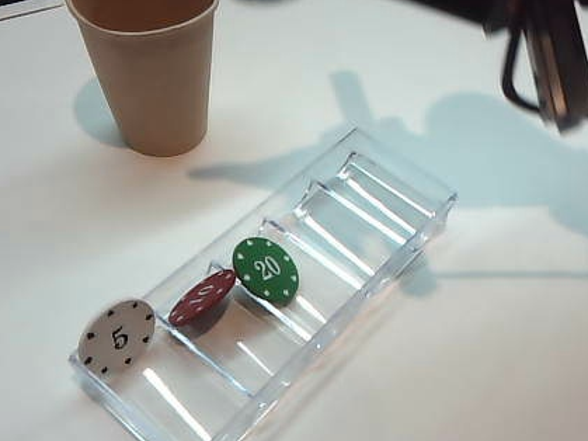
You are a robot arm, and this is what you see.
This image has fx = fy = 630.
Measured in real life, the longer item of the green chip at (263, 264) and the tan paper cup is the tan paper cup.
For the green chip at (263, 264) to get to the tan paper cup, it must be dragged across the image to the left.
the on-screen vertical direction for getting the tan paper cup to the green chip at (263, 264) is down
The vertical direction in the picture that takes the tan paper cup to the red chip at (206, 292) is down.
